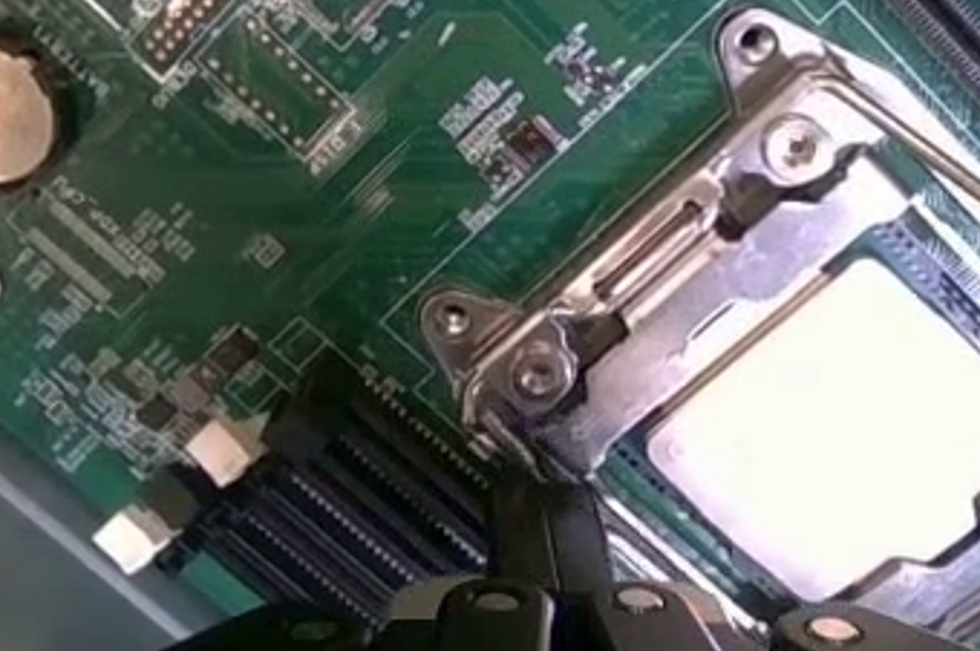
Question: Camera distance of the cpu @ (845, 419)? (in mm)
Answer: About 154 mm.

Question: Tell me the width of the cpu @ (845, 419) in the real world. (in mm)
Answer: About 43 mm.

